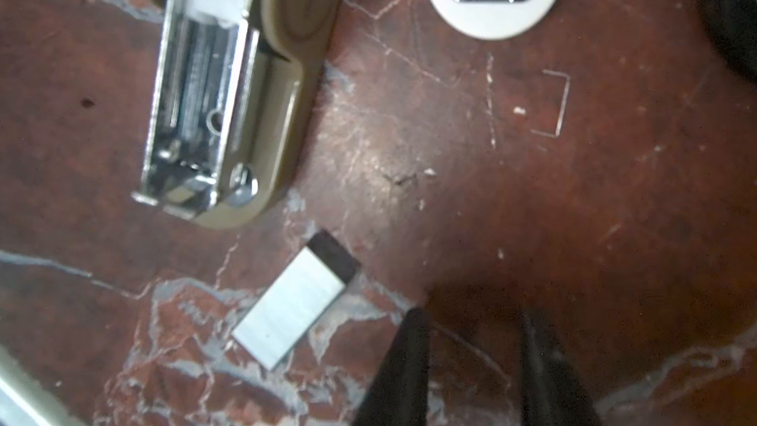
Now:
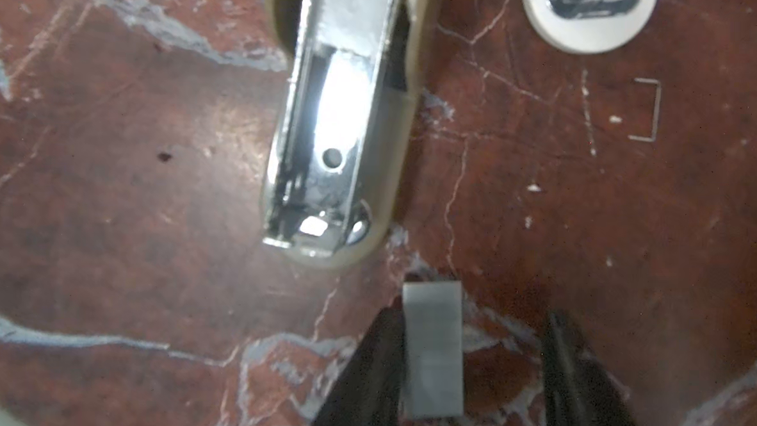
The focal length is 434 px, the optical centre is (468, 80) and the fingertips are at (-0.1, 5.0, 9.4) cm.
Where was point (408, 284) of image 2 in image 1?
[304, 249]
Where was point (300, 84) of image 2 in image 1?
[176, 46]
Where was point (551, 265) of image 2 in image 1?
[441, 250]
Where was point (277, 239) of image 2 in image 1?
[148, 194]
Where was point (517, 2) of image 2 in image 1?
out of view
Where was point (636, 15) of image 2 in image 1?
[537, 2]
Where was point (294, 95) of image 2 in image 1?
[169, 56]
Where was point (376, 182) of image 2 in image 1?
[265, 148]
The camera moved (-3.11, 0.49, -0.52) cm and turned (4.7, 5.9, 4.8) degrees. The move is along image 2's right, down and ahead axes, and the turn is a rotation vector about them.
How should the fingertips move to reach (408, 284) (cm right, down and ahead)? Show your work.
In image 1: (304, 249)
Lens distortion: small
Without the rotation = (304, 249) rotated by (-4.7, -5.9, -4.8) degrees = (261, 317)
Disparity in x = 261 − 408 = -147 px
Pixels from centre = 261 − 468 = -207 px
Depth = (focal length × move right − pixels from centre × move ahead) / disparity = (434 × (-3.11) − (-207) × (-0.52)) / (-147) = (-1349.74 − 107.64) / (-147) = -1457.38 / (-147) = 9.9 cm
Right of the camera ≈ -1.4 cm
Down from the camera ≈ 4.4 cm
From the fingertips = (right, down, depth) − fingertips = (-1.4, 4.4, 9.9) − (-0.1, 5.0, 9.4) = (-1.3, -0.6, 0.5) cm
Between the fingers? maybe
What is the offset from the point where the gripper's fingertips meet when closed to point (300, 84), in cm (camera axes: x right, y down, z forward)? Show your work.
In image 1: (176, 46)
Lens distortion: small
Without the rotation = (176, 46) rotated by (-4.7, -5.9, -4.8) degrees = (106, 109)
Disparity in x = 106 − 300 = -194 px
Pixels from centre = 106 − 468 = -362 px
Depth = (focal length × move right − pixels from centre × move ahead) / disparity = (434 × (-3.11) − (-362) × (-0.52)) / (-194) = (-1349.74 − 188.24) / (-194) = -1537.98 / (-194) = 7.9 cm
Right of the camera = (x − centre x) × depth / focal length = (300 − 468) × 7.9 / 434 = -3.1 cm
Down from the camera = (y − centre y) × depth / focal length = (84 − 80) × 7.9 / 434 = 0.1 cm
From the fingertips = (right, down, depth) − fingertips = (-3.1, 0.1, 7.9) − (-0.1, 5.0, 9.4) = (-3.0, -4.9, -1.5) cm
Between the fingers? no
